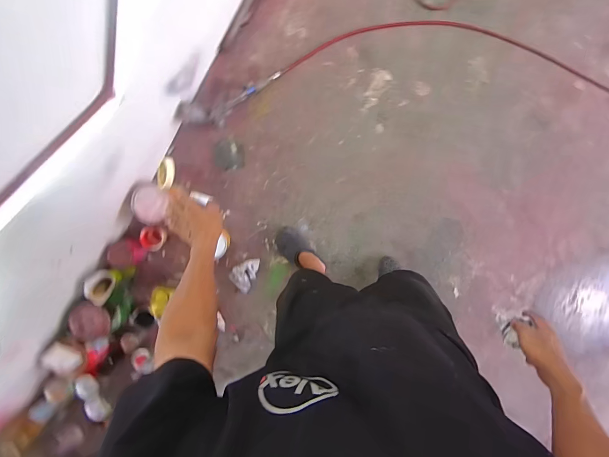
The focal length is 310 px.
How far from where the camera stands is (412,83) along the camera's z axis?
1449mm

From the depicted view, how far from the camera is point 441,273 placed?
5.050 feet

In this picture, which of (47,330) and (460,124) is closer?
(47,330)

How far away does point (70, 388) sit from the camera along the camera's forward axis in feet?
4.974

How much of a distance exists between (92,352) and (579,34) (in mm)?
2658

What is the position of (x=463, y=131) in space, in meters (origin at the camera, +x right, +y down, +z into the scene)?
(0.752, -0.460, 1.473)

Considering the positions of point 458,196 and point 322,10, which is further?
point 458,196

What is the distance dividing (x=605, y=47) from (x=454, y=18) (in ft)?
2.178

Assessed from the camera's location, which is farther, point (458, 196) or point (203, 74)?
point (458, 196)

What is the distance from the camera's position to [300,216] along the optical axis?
1462 millimetres

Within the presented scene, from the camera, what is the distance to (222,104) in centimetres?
134.7

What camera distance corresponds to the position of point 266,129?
1399 mm

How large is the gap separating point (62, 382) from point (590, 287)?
268.5cm

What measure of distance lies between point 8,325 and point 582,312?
2487 mm

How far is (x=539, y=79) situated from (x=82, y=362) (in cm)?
242.1

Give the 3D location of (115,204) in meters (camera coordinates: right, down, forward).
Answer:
(-0.724, -0.093, 1.196)

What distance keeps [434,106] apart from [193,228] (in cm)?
129.6

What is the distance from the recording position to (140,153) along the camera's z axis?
1.145 meters

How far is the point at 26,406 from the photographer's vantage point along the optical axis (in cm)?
146.0

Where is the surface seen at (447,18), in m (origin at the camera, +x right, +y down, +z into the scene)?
(0.668, -0.981, 1.450)

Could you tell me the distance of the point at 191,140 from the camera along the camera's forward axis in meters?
1.360
